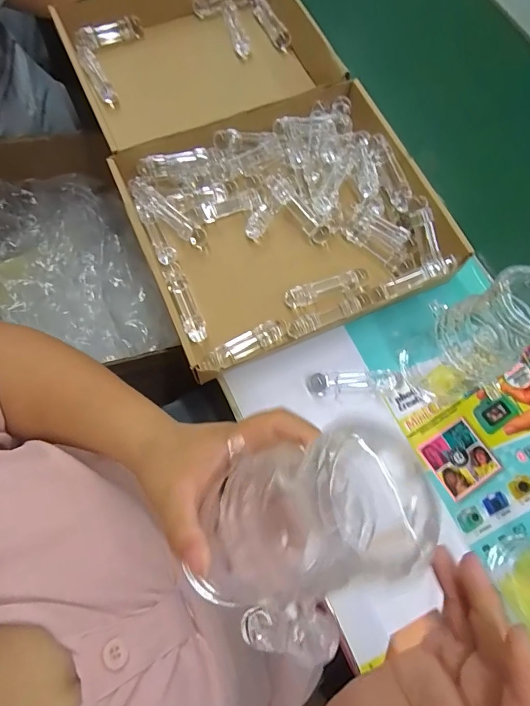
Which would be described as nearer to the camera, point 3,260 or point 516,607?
point 516,607

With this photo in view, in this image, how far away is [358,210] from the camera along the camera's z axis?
0.48 m

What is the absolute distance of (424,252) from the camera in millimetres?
465

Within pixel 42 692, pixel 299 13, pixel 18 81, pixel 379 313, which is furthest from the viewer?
pixel 18 81

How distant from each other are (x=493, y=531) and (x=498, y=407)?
0.12 m

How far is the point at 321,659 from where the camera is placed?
0.20 metres

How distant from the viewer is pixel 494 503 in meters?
0.40

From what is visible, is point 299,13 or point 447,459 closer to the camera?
point 447,459

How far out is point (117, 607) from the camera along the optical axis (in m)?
0.24

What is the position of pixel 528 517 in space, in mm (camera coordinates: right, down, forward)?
(256, 160, 398)

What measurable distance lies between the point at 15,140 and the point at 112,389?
22.26 inches

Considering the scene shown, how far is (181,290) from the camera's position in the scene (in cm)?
46.4

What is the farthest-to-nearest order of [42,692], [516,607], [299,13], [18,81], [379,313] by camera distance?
[18,81] → [299,13] → [379,313] → [516,607] → [42,692]

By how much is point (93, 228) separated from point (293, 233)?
0.43 meters

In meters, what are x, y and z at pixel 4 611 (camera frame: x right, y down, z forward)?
(-0.129, 0.128, 0.203)

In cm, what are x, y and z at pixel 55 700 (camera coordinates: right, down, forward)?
(-10.3, 17.1, 20.2)

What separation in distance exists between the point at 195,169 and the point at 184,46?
277 mm

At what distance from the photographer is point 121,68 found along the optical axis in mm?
599

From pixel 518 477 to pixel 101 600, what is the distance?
1.279 ft

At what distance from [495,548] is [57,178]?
2.799 ft

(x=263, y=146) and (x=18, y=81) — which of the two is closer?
(x=263, y=146)

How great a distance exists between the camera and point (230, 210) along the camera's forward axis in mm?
485

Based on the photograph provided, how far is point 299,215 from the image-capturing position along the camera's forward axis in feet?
1.57
